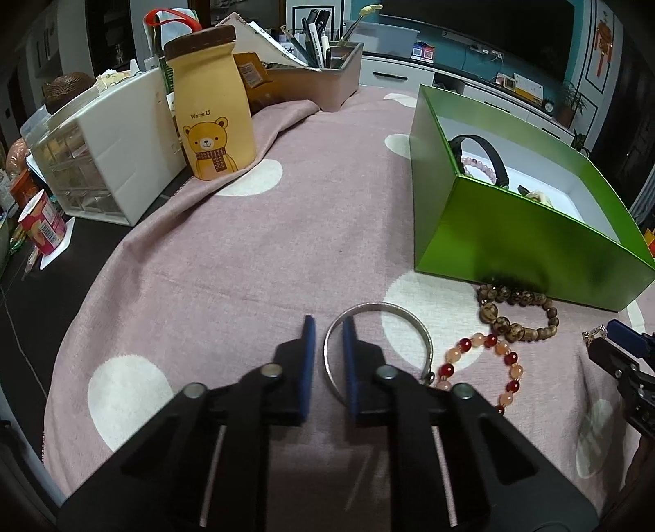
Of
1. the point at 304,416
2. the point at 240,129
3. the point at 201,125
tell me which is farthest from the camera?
the point at 240,129

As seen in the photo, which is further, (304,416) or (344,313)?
(344,313)

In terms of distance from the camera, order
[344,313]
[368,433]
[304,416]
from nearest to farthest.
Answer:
[304,416] → [368,433] → [344,313]

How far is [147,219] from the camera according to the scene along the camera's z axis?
14.6 cm

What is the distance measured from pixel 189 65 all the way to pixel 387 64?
5.598 feet

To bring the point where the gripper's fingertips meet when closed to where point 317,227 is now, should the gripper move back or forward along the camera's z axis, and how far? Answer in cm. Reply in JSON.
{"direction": "forward", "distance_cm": 4.3}

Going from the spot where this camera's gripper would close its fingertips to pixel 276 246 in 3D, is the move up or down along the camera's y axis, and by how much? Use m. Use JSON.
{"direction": "up", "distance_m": 0.043}

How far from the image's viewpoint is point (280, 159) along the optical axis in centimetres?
22.8

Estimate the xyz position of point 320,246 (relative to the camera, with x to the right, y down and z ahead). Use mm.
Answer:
(-5, -8, 164)

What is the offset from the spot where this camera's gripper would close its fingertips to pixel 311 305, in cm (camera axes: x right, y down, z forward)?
(-0.9, -0.9, 0.8)

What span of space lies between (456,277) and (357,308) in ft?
0.23

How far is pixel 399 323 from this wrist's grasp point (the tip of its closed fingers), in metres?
0.04

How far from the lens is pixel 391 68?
1296 mm

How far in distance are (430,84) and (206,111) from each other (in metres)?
1.79

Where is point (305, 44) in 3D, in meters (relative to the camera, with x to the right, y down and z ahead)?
(-0.033, -0.325, 0.277)

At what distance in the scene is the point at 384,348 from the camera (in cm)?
12.4

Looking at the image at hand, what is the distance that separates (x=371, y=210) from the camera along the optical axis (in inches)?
7.36

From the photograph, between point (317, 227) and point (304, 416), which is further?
point (317, 227)

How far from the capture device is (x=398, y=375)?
0.257 feet

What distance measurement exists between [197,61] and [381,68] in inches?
67.10

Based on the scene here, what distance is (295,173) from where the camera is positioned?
0.21m

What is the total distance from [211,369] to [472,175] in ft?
0.93

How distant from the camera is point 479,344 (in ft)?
0.40

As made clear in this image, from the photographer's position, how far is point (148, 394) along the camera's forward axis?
0.10 meters

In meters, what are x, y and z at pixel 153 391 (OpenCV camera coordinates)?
(-0.096, 0.073, 0.099)

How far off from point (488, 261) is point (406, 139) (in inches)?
8.03

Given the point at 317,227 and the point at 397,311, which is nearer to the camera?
the point at 397,311
